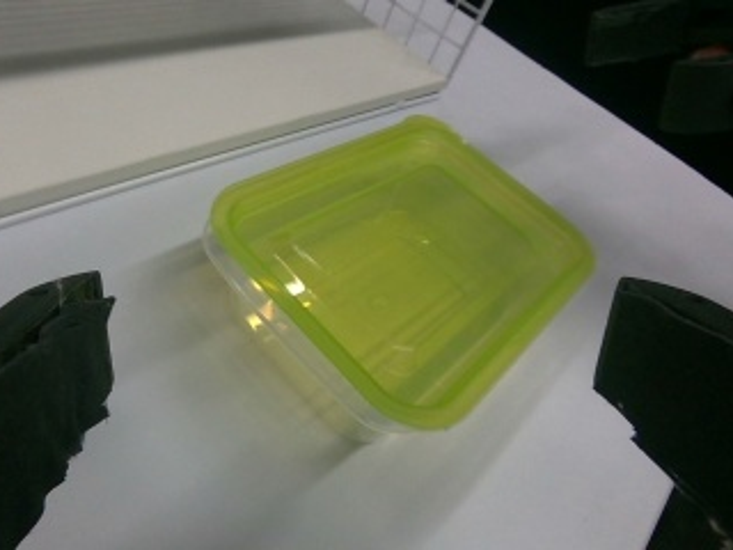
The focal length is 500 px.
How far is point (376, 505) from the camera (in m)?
0.174
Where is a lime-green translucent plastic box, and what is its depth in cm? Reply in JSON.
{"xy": [402, 266], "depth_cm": 25.4}
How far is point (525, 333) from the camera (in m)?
0.180
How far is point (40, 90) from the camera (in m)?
0.238
